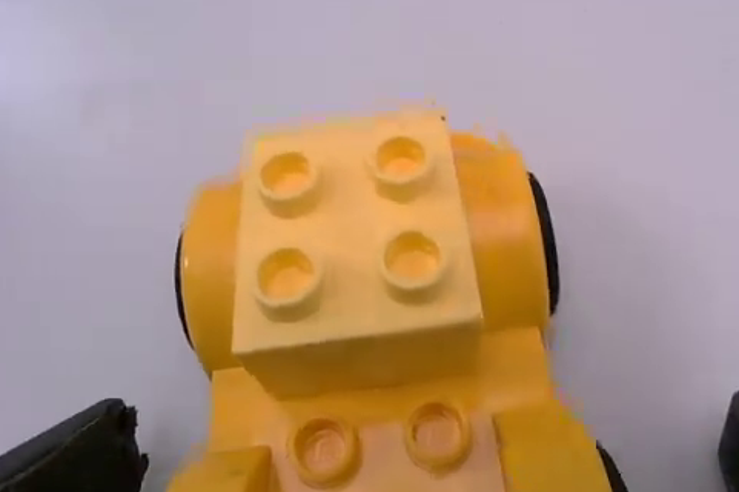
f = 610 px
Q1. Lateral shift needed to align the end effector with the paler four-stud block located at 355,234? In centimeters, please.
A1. left 1.0

